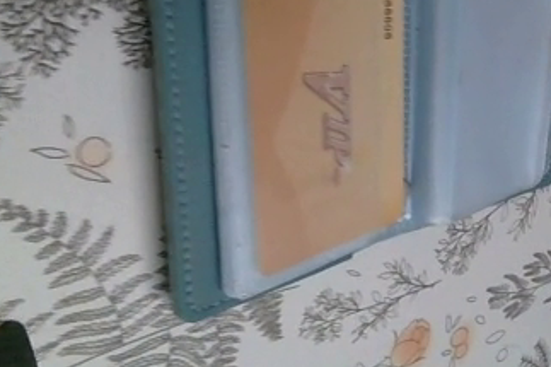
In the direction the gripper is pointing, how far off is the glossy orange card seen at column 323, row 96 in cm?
8.8
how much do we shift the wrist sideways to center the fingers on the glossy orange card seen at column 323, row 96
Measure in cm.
left: 0.3
